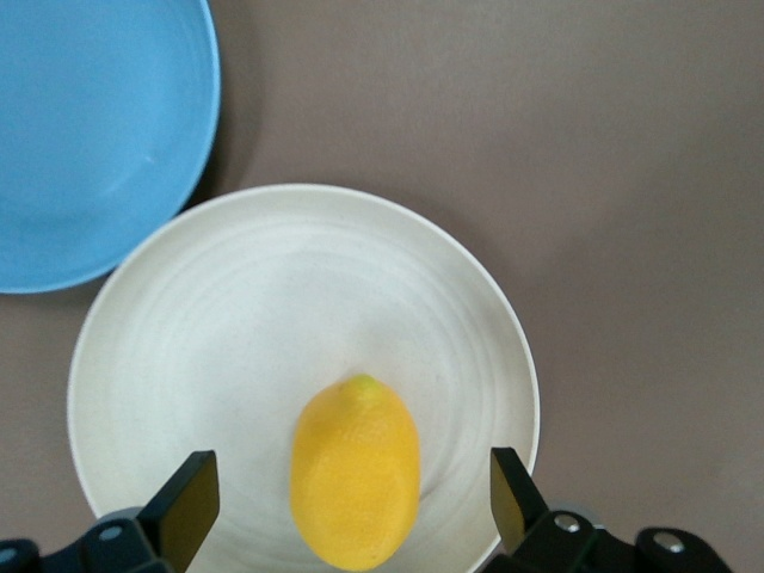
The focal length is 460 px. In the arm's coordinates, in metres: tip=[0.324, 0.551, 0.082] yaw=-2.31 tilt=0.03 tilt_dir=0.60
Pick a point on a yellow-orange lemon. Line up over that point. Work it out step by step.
Yellow-orange lemon: pixel (355, 473)
Where the gripper would land: (361, 417)
Error right in the picture: about -0.002 m
Error up in the picture: about -0.021 m
Picture right, in the arm's axes = (cos(yaw), sin(yaw)) = (cos(-2.31), sin(-2.31)) = (-0.674, -0.739)
Picture up, in the arm's axes = (-sin(yaw), cos(yaw)) = (0.739, -0.674)
Move = error right * picture right + error up * picture up = -0.002 * (-0.674, -0.739) + (-0.021) * (0.739, -0.674) = (-0.014, 0.016) m
New position = tip + move = (0.324, 0.551) + (-0.014, 0.016) = (0.310, 0.567) m
Distance to move = sqrt((-0.014)^2 + 0.016^2) = 0.021 m
Lined up before moving (within 0.02 m)? 0.021 >= 0.02, so no
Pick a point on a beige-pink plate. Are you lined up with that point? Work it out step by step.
Beige-pink plate: pixel (239, 324)
Where the gripper would land: (361, 417)
Error right in the picture: about -0.064 m
Error up in the picture: about 0.034 m
Picture right, in the arm's axes = (cos(yaw), sin(yaw)) = (cos(-2.31), sin(-2.31)) = (-0.674, -0.739)
Picture up, in the arm's axes = (-sin(yaw), cos(yaw)) = (0.739, -0.674)
Move = error right * picture right + error up * picture up = -0.064 * (-0.674, -0.739) + 0.034 * (0.739, -0.674) = (0.068, 0.024) m
New position = tip + move = (0.324, 0.551) + (0.068, 0.024) = (0.392, 0.575) m
Distance to move = sqrt(0.068^2 + 0.024^2) = 0.072 m
Lined up (within 0.02 m)? 0.072 >= 0.02, so no
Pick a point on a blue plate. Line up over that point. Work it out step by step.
Blue plate: pixel (94, 130)
Where the gripper would land: (361, 417)
Error right in the picture: about -0.132 m
Error up in the picture: about 0.131 m
Picture right, in the arm's axes = (cos(yaw), sin(yaw)) = (cos(-2.31), sin(-2.31)) = (-0.674, -0.739)
Picture up, in the arm's axes = (-sin(yaw), cos(yaw)) = (0.739, -0.674)
Move = error right * picture right + error up * picture up = -0.132 * (-0.674, -0.739) + 0.131 * (0.739, -0.674) = (0.186, 0.009) m
New position = tip + move = (0.324, 0.551) + (0.186, 0.009) = (0.510, 0.560) m
Distance to move = sqrt(0.186^2 + 0.009^2) = 0.186 m
Lined up before moving (within 0.02 m)? 0.186 >= 0.02, so no
